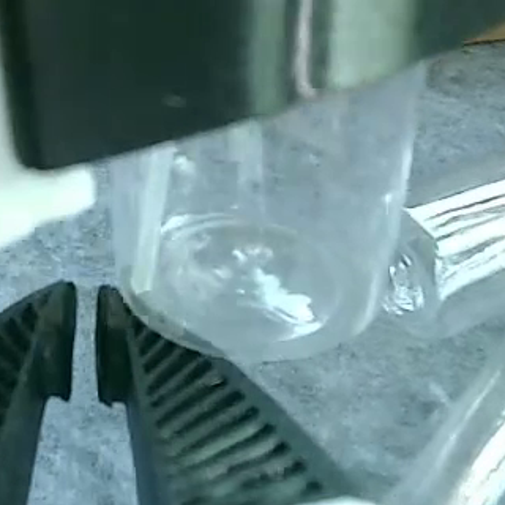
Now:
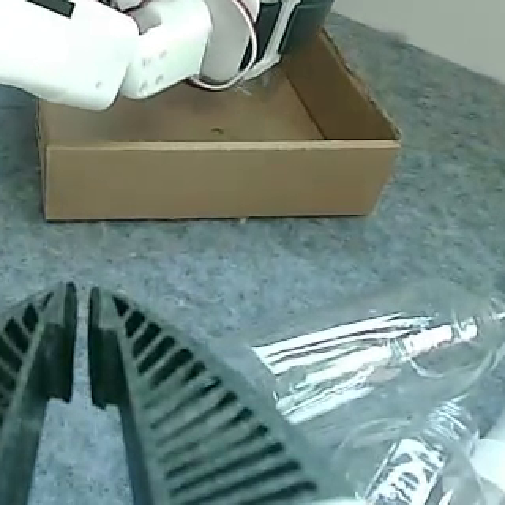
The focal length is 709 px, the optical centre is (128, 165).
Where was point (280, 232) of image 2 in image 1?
[423, 69]
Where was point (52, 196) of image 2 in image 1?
hidden
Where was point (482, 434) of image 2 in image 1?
out of view
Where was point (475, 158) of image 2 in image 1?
out of view
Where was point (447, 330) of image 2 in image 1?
out of view
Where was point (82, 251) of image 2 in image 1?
hidden
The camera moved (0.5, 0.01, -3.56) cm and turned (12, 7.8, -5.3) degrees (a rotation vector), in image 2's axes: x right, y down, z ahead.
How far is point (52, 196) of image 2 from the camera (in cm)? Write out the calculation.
Match in image 1: hidden, so can't triangulate
Depth by eye ≈ 29.4 cm
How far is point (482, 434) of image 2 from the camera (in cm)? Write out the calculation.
Match in image 1: out of view, so can't triangulate
Depth by eye ≈ 24.1 cm
